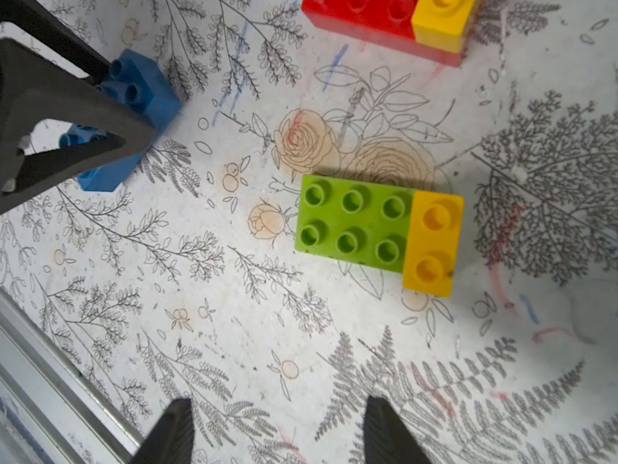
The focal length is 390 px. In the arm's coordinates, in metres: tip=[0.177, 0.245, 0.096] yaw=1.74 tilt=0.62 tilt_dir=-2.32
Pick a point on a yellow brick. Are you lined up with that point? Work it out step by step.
Yellow brick: pixel (433, 243)
Spot straight below the gripper: (356, 323)
Offset right in the picture ≈ 0.033 m
Offset up in the picture ≈ 0.037 m
Picture right, in the arm's axes = (cos(yaw), sin(yaw)) = (cos(1.74), sin(1.74)) = (-0.168, 0.986)
Picture up, in the arm's axes = (-sin(yaw), cos(yaw)) = (-0.986, -0.168)
Move = offset right × picture right + offset up × picture up = 0.033 × (-0.168, 0.986) + 0.037 × (-0.986, -0.168) = (-0.042, 0.026) m
Target = tip + move = (0.177, 0.245) + (-0.042, 0.026) = (0.135, 0.271) m
Length of the move = √((-0.042)² + 0.026²) = 0.049 m
Lined up (within 0.02 m)? 0.049 ≥ 0.02, so no
